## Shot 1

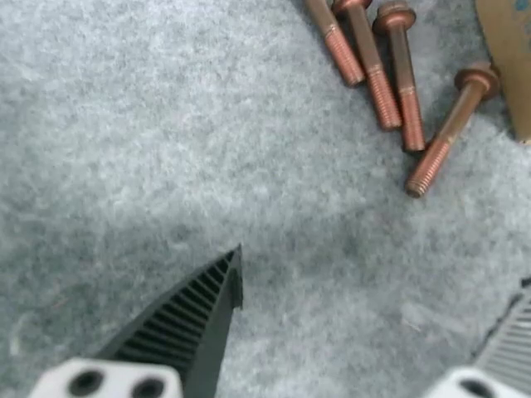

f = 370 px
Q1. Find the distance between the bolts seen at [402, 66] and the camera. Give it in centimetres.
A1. 17.9 cm

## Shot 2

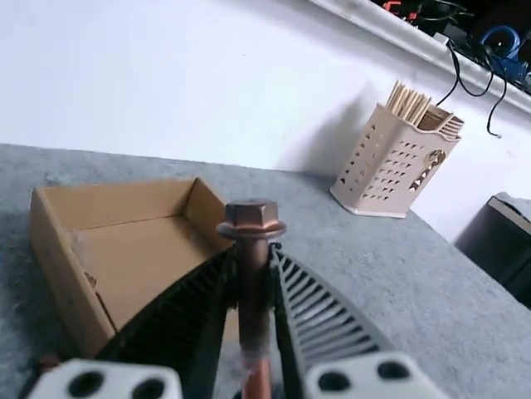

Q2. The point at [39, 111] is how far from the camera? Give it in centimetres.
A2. 39.4 cm

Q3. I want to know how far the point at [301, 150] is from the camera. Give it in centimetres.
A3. 63.1 cm

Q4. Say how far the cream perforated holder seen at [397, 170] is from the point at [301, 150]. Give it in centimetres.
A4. 15.7 cm

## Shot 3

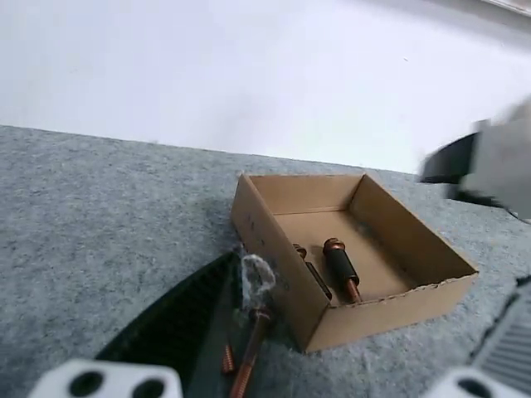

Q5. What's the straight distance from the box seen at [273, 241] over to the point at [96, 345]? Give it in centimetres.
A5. 13.7 cm

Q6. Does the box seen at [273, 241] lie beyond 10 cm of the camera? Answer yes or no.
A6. yes

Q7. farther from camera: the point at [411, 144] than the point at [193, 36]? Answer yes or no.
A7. yes

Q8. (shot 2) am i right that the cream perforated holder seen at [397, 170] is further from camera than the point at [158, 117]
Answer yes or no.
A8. yes

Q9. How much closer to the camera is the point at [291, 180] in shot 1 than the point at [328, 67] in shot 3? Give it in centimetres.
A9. 30.0 cm

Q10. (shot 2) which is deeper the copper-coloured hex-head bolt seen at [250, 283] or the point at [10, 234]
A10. the point at [10, 234]

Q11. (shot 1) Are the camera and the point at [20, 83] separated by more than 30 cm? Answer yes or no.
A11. no

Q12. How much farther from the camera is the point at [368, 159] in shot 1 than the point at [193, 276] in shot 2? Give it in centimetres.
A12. 5.9 cm

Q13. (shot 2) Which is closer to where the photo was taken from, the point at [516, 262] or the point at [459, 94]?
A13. the point at [459, 94]

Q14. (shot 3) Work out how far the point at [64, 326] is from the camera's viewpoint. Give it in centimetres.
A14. 23.3 cm

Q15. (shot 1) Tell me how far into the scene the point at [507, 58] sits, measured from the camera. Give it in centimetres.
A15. 18.6 cm

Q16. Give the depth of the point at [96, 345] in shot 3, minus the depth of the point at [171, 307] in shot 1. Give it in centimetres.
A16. 12.9 cm

